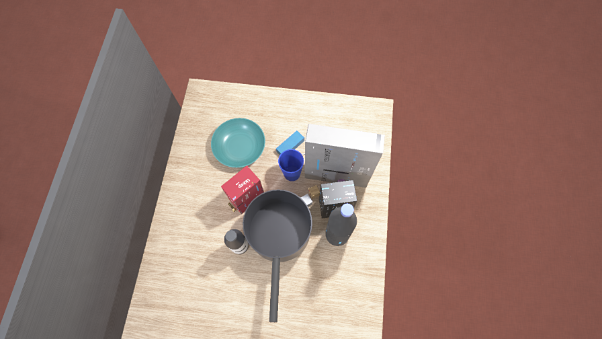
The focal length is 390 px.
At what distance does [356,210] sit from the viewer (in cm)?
124.7

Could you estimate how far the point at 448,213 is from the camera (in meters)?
2.109

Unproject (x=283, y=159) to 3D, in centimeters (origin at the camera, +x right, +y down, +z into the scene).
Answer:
(-5.4, -3.1, 123.2)

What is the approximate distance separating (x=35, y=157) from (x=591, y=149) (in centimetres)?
319.6

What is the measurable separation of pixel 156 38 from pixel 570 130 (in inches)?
102.56

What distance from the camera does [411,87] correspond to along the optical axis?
2386 mm

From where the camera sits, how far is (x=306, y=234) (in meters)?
1.217

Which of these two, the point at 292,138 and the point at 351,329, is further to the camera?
the point at 292,138

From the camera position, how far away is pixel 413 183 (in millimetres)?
2171

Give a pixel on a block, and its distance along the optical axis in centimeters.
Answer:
[291,142], 129.9 centimeters

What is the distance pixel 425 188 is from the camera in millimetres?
2159

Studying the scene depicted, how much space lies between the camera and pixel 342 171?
1.173 m

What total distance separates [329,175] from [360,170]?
0.386 ft

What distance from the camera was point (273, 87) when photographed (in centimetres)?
140.8

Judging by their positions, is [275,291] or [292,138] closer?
[275,291]

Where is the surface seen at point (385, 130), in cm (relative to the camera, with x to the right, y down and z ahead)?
(29.4, -13.3, 134.4)

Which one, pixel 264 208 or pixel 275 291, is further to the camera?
pixel 264 208

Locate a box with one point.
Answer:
(341, 154)

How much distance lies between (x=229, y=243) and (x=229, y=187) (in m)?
0.156

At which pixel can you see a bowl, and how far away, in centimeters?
(238, 142), 132.8 centimeters
